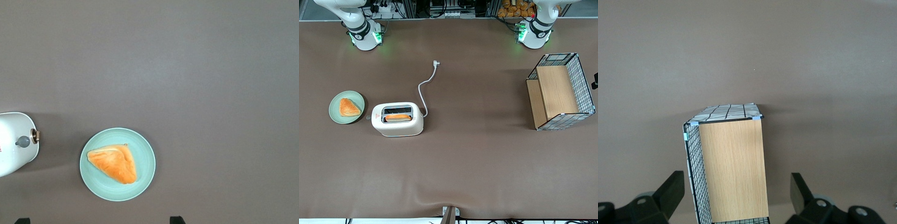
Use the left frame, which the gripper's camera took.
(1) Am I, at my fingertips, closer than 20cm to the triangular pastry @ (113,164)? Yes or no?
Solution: No
